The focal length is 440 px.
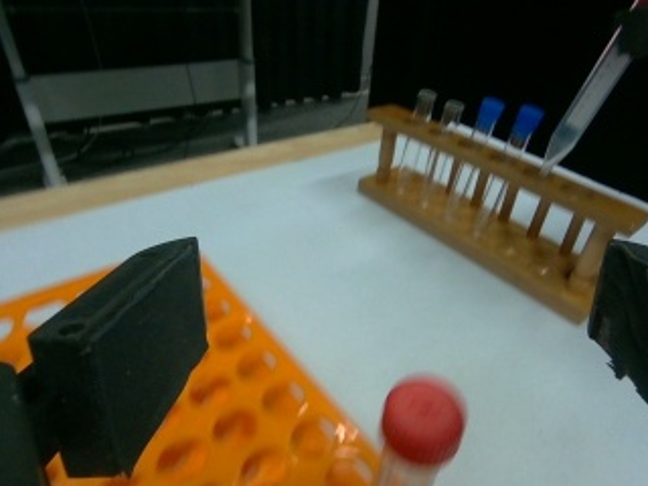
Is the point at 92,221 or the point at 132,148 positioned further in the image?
the point at 132,148

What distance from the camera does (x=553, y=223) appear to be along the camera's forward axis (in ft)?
1.368

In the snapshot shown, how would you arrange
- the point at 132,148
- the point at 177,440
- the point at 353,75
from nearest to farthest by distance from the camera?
the point at 177,440
the point at 132,148
the point at 353,75

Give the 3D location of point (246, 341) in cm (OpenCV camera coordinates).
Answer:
(-3.8, 4.9, 22.1)

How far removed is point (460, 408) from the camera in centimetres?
10.8

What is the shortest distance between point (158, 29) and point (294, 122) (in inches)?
29.92

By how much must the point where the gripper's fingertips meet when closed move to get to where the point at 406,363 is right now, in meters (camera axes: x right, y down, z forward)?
(0.033, 0.068, 0.159)

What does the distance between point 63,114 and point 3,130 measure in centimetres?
50.1

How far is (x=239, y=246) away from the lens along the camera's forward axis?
36.4 centimetres

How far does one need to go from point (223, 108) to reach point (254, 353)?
2277 mm

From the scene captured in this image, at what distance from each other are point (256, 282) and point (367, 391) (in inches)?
4.75

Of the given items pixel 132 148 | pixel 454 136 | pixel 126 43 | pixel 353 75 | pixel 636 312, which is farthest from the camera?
pixel 353 75

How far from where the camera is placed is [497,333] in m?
0.295

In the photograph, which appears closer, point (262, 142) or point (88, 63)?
point (88, 63)

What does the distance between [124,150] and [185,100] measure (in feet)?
1.242

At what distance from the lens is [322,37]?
95.39 inches

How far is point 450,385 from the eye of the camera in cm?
25.8

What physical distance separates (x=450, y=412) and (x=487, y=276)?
260mm

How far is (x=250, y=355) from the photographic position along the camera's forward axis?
21.2 centimetres

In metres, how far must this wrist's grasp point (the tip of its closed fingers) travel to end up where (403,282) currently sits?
0.229

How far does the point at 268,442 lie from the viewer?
17.5 cm

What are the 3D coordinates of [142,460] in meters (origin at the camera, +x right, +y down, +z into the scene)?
(-0.067, 0.082, 0.169)

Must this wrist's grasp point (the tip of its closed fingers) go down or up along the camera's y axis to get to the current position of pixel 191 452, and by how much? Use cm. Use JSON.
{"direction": "down", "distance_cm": 7.3}

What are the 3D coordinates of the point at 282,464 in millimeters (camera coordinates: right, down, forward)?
(-16, 85, 169)

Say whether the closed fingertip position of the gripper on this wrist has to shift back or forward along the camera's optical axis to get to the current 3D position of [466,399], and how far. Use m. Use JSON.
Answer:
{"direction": "forward", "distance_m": 0.138}

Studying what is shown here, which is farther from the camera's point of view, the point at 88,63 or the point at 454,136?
the point at 88,63

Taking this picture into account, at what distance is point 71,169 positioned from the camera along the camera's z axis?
5.785 feet
